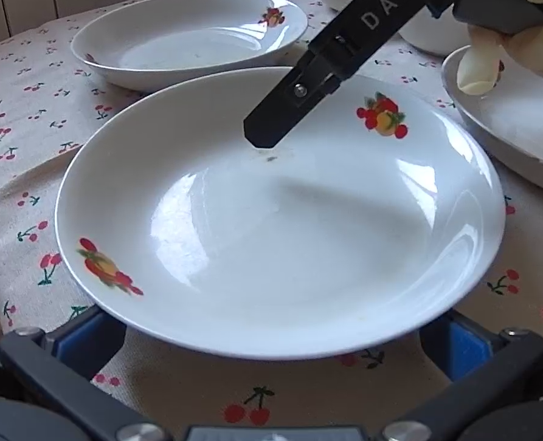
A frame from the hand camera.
Need the closer of the spot at pixel (218, 314) and the spot at pixel (27, 347) to the camera.
the spot at pixel (27, 347)
depth of the spot at pixel (17, 280)
Answer in inches.
roughly 7.1 in
How far away does the spot at pixel (30, 196) sit from the point where this was shot, in inches?
roughly 8.7 in
Taking depth into account, what's the distance between the spot at pixel (79, 143) and the spot at pixel (221, 250), in inches?
roughly 5.4 in
How far is the spot at pixel (221, 250) from me, looking through this camera, in inches?
roughly 7.1 in
Is the spot at pixel (73, 285) more distant from the camera than 10 in? Yes or no?
no
I want to know how far the spot at pixel (79, 143) is from the camera. Answer in inches.
roughly 10.2 in
